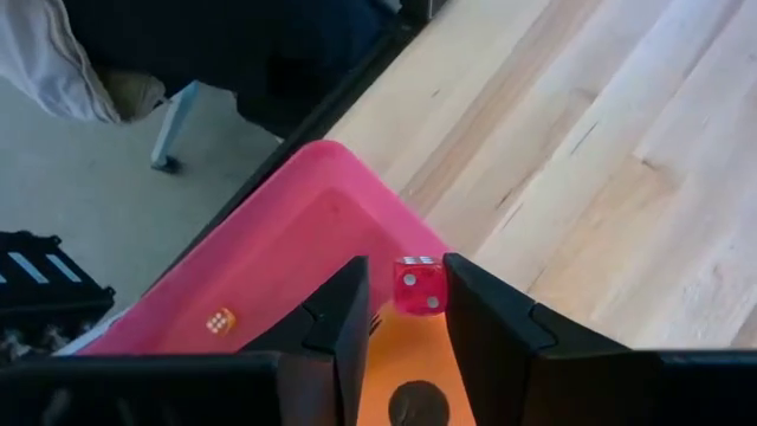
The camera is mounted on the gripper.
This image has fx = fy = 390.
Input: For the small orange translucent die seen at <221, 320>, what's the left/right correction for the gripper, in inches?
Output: 4.6 inches to the left
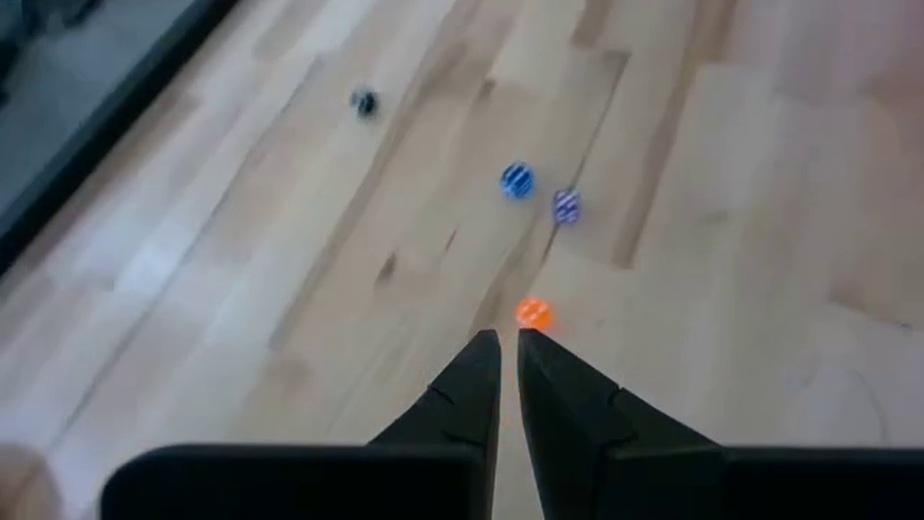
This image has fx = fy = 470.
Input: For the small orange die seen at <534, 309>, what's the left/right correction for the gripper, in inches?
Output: 1.0 inches to the right
